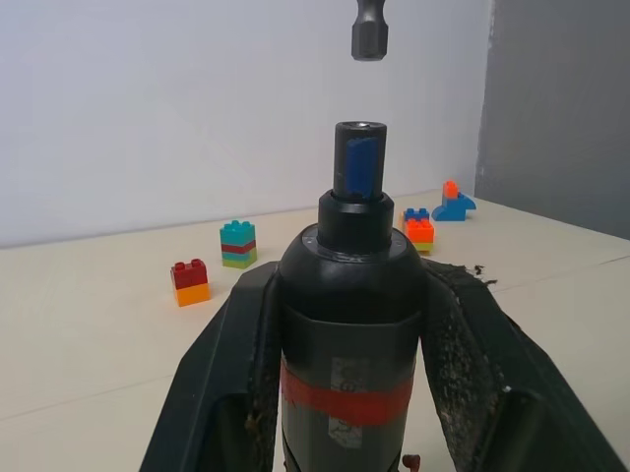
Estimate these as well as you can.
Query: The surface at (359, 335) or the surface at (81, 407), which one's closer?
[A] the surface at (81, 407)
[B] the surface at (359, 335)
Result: B
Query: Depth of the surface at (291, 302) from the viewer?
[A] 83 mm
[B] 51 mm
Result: A
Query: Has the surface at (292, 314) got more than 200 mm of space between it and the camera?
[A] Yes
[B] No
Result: B
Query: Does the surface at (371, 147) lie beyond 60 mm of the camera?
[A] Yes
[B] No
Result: A
